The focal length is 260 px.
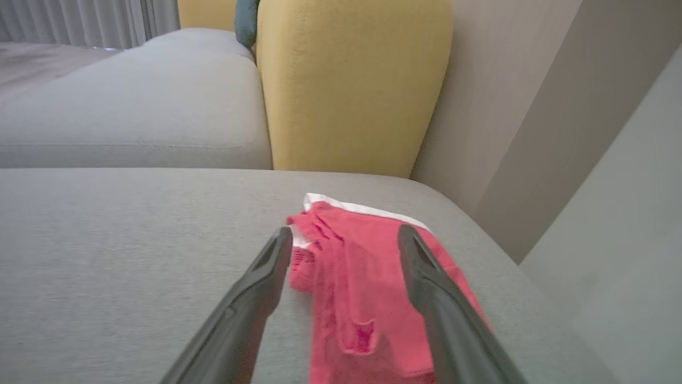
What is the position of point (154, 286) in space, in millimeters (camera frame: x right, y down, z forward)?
(-142, 55, 197)

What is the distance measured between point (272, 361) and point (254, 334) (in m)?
0.12

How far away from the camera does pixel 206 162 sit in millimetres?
509

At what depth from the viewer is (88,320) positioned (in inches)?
6.60

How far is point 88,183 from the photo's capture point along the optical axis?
0.946 ft

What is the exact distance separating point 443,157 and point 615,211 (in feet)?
1.05

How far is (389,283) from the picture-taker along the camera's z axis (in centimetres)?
16.8

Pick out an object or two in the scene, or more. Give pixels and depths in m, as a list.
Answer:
- wall (533, 107): 0.366 m
- garment (363, 278): 0.160 m

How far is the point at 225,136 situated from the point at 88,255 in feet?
1.25

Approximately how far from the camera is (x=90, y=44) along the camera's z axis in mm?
2640

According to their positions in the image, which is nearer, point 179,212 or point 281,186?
point 179,212

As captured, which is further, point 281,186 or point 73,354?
point 281,186

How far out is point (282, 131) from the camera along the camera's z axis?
50.6cm

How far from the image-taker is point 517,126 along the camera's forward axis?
384mm

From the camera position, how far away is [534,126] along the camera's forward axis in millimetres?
387

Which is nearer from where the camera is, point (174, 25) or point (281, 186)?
point (281, 186)

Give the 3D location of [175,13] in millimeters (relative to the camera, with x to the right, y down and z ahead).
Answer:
(-1789, -2158, 2723)

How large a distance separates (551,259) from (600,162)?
0.716 ft
